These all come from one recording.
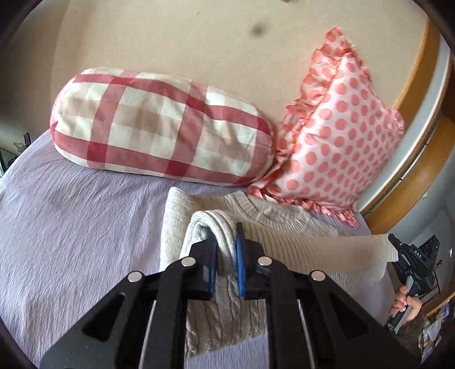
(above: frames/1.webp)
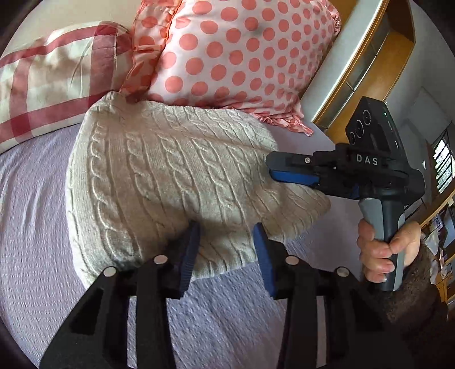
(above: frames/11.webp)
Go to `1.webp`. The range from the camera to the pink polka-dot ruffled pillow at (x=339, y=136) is 321 mm.
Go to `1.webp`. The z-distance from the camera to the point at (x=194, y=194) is 312 mm.
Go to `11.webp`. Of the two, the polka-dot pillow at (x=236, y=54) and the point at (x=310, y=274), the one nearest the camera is the point at (x=310, y=274).
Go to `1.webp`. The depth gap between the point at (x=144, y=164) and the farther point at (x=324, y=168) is 110 mm.
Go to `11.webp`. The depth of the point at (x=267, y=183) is 161 mm.
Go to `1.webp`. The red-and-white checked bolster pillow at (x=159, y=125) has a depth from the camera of 235 mm.
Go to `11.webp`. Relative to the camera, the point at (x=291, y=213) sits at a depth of 149 mm.
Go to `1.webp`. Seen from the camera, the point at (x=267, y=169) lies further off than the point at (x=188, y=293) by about 279 mm.
